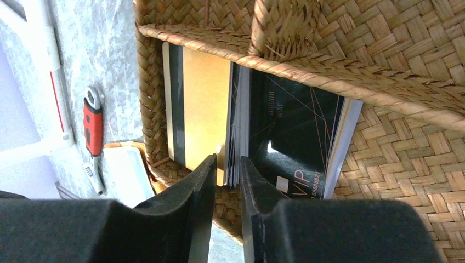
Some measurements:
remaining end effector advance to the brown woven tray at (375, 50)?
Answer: 1.0 in
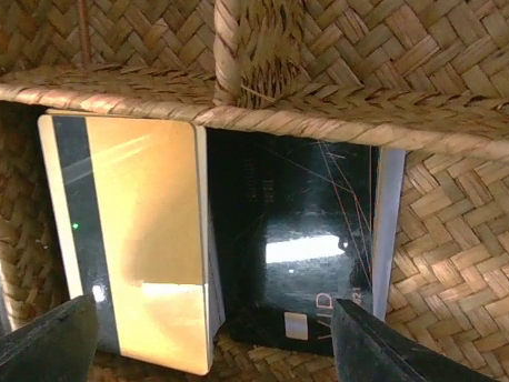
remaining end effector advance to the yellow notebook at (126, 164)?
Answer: 1.2 in
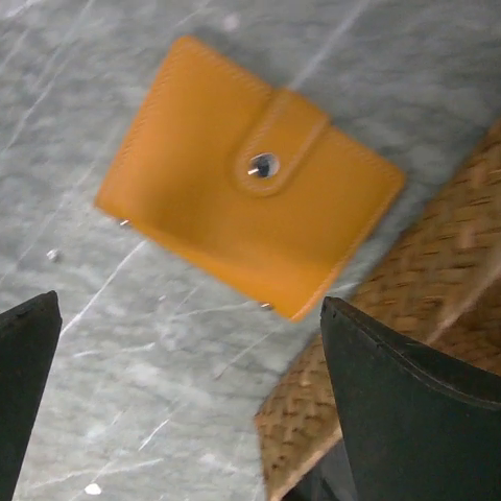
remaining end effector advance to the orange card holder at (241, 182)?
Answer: 2.0 in
